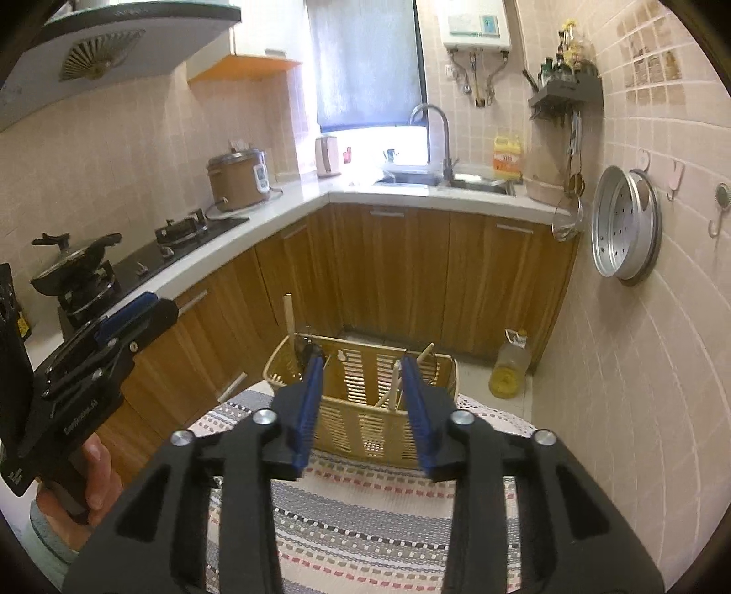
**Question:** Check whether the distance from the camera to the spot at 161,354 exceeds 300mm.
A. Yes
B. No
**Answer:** A

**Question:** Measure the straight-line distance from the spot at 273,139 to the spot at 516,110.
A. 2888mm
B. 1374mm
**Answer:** B

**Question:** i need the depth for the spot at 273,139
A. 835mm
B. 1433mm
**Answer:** B

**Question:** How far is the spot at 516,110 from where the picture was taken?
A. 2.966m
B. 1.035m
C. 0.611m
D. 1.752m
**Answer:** B

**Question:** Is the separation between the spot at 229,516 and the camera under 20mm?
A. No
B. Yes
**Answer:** A

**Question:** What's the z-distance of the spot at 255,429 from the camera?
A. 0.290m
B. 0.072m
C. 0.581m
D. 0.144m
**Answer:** B

